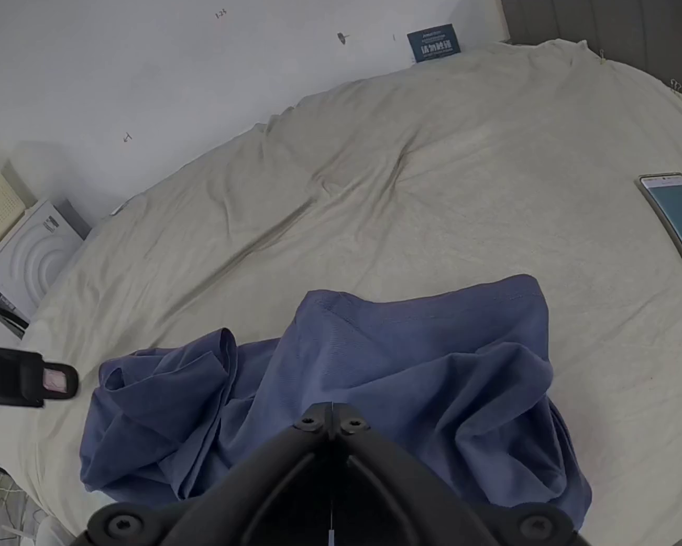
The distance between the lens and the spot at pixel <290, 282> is 30 centimeters.
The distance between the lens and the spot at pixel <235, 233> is 40 centimeters.
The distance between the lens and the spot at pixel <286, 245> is 34 centimeters.
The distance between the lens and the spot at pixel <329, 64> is 89 centimeters.
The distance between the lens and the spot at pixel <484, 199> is 27 centimeters.
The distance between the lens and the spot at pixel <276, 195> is 43 centimeters.
